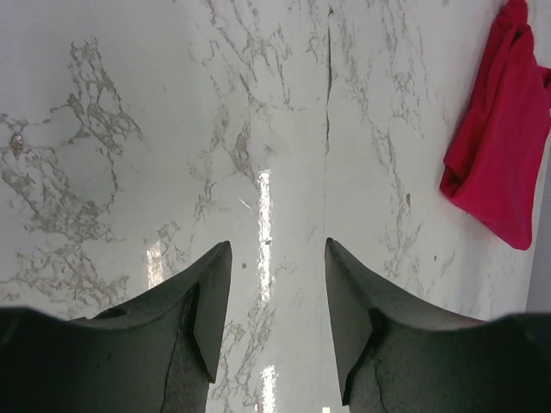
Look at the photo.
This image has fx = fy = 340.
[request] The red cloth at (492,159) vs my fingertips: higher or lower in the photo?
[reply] Higher
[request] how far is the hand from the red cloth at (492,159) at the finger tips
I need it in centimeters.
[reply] Approximately 29.9 centimeters
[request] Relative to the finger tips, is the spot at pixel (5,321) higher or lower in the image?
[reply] Lower
